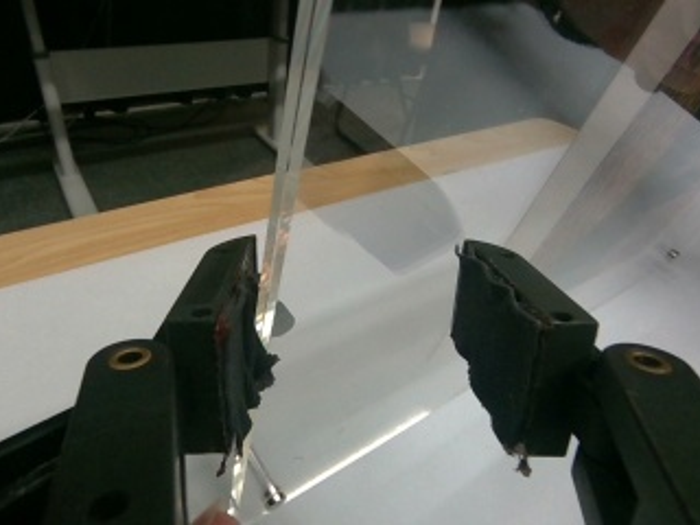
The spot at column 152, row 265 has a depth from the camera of 10 inches.
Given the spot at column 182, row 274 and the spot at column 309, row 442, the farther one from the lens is the spot at column 182, row 274.
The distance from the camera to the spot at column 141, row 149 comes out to 67 inches.
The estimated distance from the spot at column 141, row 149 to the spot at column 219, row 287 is 72 inches.
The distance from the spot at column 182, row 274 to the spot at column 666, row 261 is 13 inches.
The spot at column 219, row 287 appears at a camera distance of 3 inches.
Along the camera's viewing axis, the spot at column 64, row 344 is 8 inches out.
